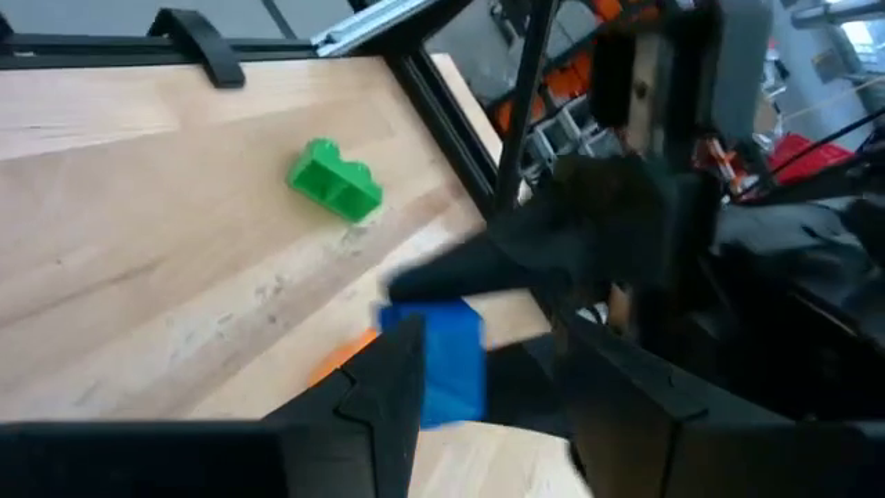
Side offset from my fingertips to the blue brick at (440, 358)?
1.2 cm to the left.
